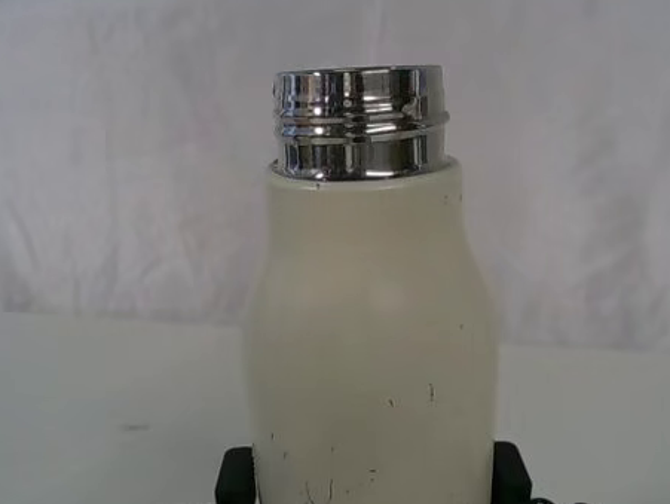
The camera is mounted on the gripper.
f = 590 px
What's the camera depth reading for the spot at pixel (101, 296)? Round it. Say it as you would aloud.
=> Twenty-six inches
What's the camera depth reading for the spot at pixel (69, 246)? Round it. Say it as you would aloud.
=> Twenty-five inches
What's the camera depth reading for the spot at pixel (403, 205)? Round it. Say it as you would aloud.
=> Six inches
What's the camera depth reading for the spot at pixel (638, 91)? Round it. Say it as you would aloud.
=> Eighteen inches
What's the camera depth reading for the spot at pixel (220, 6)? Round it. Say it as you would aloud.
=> Twenty-one inches
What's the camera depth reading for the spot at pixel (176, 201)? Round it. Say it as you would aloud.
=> Twenty-three inches
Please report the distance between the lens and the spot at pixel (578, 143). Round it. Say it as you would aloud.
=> Nineteen inches
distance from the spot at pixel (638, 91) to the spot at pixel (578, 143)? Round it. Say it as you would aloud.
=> Two inches
